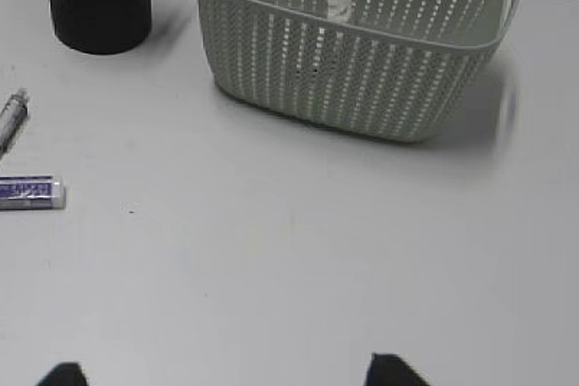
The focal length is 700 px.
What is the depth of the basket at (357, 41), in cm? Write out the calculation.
True span: about 18.7 cm
Edge pixels: (205, 45), (497, 45)
Apparent span = 497 - 205 = 292 px
Distance from the camera = focal length * true span / apparent span = 700 * 18.7 / 292 = 44.8 cm
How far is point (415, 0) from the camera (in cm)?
54.3
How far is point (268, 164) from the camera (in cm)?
47.2
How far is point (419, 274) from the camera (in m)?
0.42
